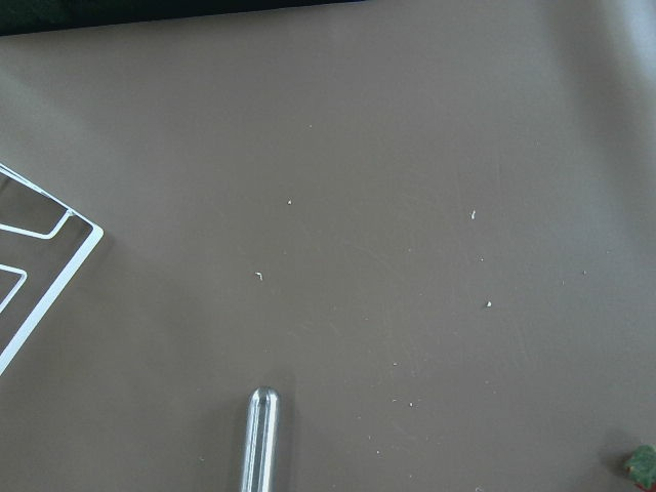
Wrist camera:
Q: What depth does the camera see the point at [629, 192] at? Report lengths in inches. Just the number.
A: 15.1
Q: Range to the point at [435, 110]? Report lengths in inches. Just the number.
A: 15.7
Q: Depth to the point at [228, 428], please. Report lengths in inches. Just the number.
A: 13.7
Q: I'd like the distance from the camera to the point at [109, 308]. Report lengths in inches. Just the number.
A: 14.4
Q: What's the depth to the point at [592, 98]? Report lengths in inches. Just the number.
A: 15.8
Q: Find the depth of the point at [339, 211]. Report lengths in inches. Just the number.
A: 15.0
